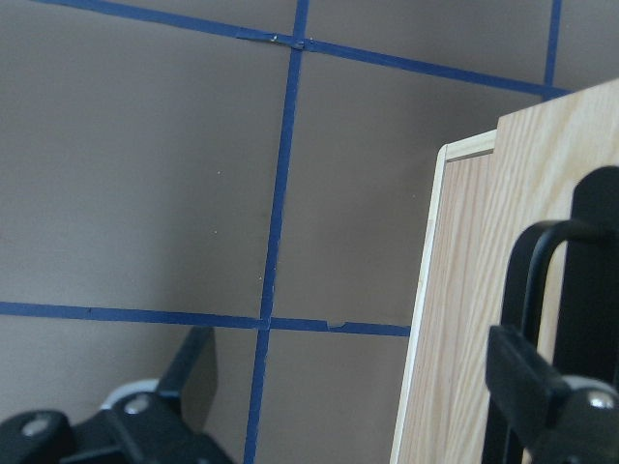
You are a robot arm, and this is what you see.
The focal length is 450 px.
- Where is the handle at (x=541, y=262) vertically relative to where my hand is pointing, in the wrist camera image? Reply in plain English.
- To line the gripper up with the handle at (x=541, y=262) in its own frame, it must move 27 mm up.
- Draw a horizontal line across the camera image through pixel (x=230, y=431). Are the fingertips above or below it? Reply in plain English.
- The fingertips appear above pixel (x=230, y=431) in the camera image.
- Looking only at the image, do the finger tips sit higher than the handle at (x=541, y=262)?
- No.
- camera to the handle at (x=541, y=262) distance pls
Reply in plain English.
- The depth at the handle at (x=541, y=262) is 158 mm.
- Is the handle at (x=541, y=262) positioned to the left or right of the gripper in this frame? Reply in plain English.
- Relative to my fingers, the handle at (x=541, y=262) is on my right.
